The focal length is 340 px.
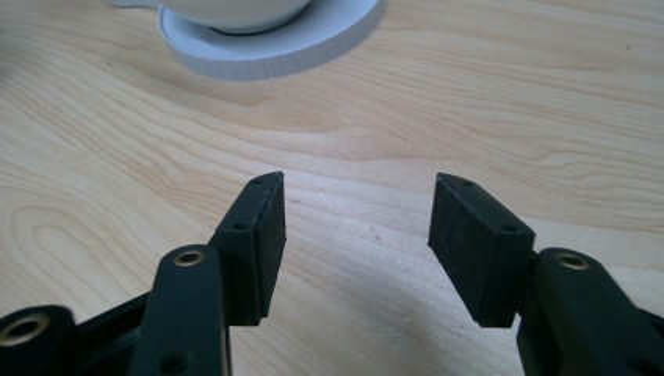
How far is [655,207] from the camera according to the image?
14.0 cm

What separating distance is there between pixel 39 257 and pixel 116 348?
0.142 metres

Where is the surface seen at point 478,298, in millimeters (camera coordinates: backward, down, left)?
(-79, 26, -34)

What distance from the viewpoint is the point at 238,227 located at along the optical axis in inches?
3.00

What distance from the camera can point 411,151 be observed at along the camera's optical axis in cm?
17.0

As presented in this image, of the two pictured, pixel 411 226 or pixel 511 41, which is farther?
pixel 511 41

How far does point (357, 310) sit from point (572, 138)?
0.132 m

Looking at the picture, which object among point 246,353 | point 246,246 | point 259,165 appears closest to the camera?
point 246,246

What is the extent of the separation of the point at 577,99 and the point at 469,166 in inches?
2.91

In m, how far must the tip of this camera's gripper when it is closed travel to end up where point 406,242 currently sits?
0.042

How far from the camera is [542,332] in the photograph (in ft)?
0.214

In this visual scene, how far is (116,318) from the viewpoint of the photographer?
0.064m

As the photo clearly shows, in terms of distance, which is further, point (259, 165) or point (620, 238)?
point (259, 165)

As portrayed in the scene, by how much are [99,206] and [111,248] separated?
2.9cm

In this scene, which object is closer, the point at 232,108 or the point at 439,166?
the point at 439,166

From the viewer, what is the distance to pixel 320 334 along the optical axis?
5.05 inches

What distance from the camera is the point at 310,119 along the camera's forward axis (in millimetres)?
190

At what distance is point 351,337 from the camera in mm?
126

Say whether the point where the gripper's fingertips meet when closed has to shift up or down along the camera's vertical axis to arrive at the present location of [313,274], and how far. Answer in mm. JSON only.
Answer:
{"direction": "down", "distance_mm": 30}

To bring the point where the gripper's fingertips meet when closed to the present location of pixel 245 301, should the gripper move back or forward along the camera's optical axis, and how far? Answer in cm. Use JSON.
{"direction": "back", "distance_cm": 3.5}

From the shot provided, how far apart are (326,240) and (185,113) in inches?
4.88

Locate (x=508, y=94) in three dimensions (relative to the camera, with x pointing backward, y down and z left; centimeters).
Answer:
(-18.3, -5.0, -9.6)

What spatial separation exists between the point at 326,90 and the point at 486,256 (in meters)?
0.151

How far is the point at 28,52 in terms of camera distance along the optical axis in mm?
270

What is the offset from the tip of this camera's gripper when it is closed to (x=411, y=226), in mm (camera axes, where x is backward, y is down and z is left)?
(-35, 10, -26)

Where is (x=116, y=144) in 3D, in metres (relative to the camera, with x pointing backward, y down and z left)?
(-0.199, -0.025, 0.126)

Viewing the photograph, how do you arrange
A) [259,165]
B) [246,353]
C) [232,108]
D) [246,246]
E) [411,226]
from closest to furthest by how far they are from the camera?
[246,246] < [246,353] < [411,226] < [259,165] < [232,108]
